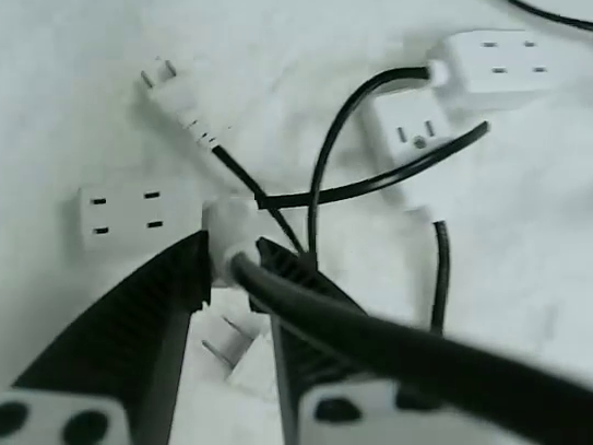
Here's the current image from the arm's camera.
will need to grip the white plug at 487,68, how wide is it
I need it in millimeters.
37 mm.
From where this photo was taken, how far away is the white plug at 487,68 in millimeters?
222 mm.
How long is the white plug at 487,68 please in millimeters?
60 mm.
